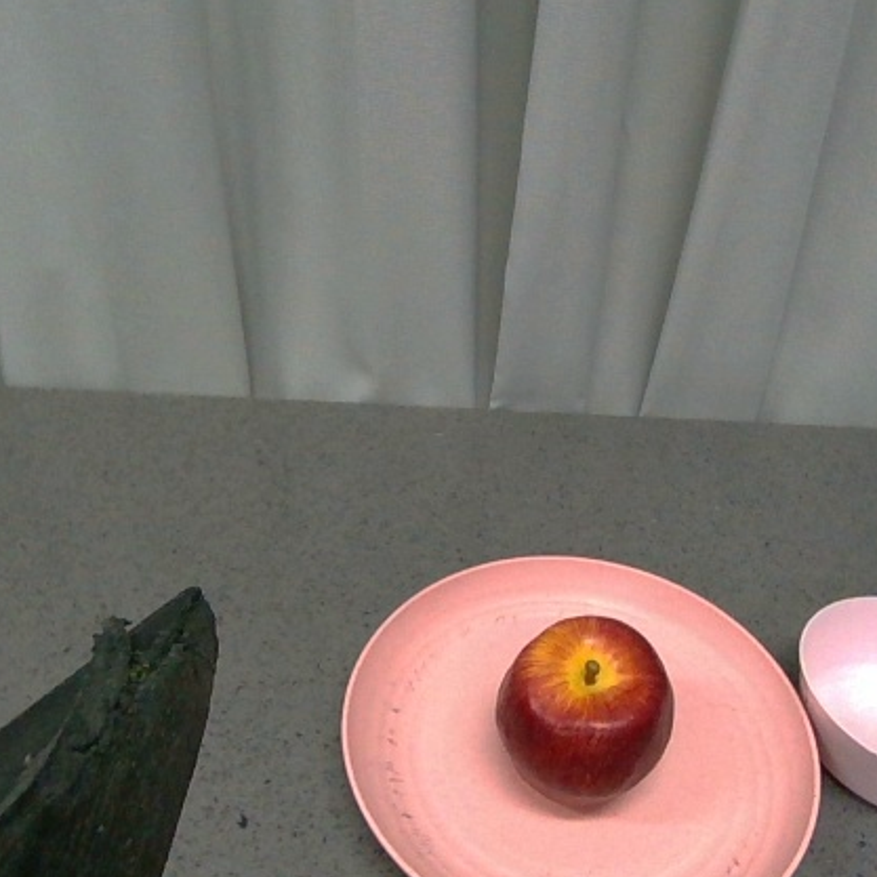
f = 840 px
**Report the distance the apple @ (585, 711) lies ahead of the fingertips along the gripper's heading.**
17.6 centimeters ahead.

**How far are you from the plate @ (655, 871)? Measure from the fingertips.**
My estimate: 31.9 centimeters.

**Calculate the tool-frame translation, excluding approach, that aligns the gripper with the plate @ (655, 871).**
It's 6.8 centimeters to the right and 27.3 centimeters down in the gripper's frame.

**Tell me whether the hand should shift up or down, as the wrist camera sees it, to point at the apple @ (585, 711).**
Shift down.

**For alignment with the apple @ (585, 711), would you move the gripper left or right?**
Hmm, right.

